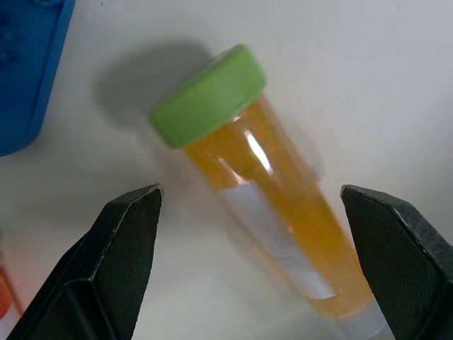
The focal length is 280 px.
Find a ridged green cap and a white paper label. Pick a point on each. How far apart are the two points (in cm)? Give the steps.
Ridged green cap: pixel (211, 97), depth ≈ 7.3 cm
White paper label: pixel (244, 198), depth ≈ 9.1 cm
Gap across the image ≈ 3.0 cm
Depth gap = 9.1 − 7.3 = 1.8 cm
Distance = √(gap across the image² + depth gap²) = √(3.0² + 1.8²) = 3.5 cm
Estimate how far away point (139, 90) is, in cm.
9.8
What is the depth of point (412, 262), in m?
0.064
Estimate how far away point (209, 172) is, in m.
0.089
